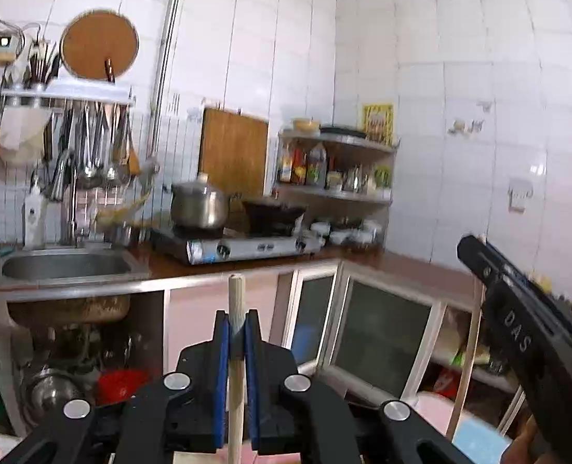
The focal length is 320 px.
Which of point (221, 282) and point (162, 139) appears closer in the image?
point (221, 282)

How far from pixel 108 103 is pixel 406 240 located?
5.880ft

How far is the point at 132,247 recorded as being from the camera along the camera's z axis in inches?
48.31

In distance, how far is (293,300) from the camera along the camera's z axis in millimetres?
1385

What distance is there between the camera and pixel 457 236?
1.685 m

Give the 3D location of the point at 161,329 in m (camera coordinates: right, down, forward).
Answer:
(-0.407, 0.326, 0.973)

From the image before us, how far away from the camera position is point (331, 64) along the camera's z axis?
7.218ft

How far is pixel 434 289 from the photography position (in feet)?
4.055

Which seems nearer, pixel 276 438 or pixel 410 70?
pixel 276 438

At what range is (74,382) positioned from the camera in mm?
896

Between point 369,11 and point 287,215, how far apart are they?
5.872 ft

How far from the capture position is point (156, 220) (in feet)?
4.550

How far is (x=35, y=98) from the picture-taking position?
883mm

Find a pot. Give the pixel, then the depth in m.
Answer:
(197, 207), 1.184 m

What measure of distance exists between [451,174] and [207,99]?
1431 millimetres

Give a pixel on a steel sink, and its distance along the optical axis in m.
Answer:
(65, 269), 0.840 m

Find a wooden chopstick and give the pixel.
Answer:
(234, 430)

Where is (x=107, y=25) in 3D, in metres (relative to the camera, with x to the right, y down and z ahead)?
(-0.755, -0.951, 1.058)

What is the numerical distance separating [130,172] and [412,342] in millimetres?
1448

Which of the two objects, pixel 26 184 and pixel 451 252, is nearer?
pixel 26 184
